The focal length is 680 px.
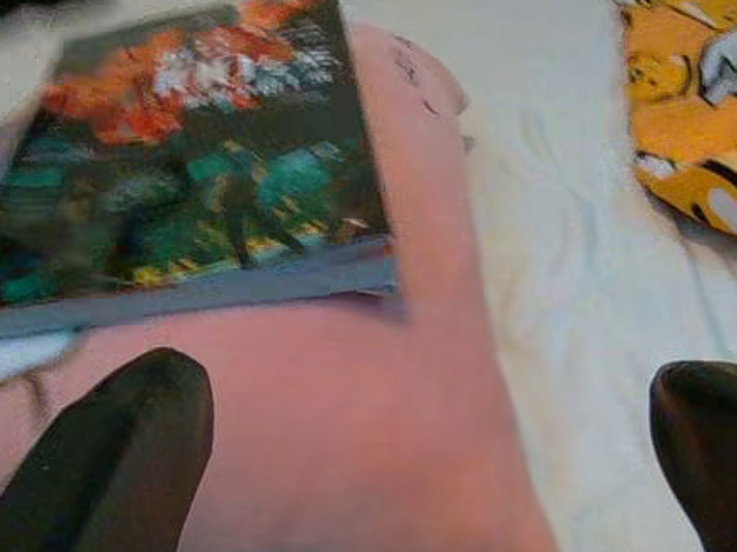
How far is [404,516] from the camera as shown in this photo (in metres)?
0.200

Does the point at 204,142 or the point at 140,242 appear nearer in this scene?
the point at 140,242

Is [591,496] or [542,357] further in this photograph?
[542,357]

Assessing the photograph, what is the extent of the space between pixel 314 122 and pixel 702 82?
404 millimetres

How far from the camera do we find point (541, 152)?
506mm

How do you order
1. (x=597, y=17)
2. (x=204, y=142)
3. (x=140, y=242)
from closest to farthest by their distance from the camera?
1. (x=140, y=242)
2. (x=204, y=142)
3. (x=597, y=17)

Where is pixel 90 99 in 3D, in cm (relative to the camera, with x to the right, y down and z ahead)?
(-12.3, -7.8, 30.9)

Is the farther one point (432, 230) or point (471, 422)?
point (432, 230)

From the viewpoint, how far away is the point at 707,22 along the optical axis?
646 mm

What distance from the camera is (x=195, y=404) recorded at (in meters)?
0.097

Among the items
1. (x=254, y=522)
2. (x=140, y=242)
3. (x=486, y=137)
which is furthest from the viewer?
(x=486, y=137)

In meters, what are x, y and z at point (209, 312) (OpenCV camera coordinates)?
(-0.050, 0.012, 0.215)

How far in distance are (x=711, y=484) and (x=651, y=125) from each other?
0.465m

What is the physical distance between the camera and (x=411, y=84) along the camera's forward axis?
1.183 ft

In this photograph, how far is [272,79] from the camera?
0.980 feet

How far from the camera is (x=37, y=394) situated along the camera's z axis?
0.677 feet

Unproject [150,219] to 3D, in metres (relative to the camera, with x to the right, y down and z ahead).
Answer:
(-0.076, -0.020, 0.240)

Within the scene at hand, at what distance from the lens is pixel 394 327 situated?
0.726 ft

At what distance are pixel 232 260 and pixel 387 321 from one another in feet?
0.175

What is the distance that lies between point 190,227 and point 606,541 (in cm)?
20.0

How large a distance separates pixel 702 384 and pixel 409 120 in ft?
0.821

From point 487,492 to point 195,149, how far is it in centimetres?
16.7

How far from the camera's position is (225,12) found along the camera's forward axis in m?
0.351
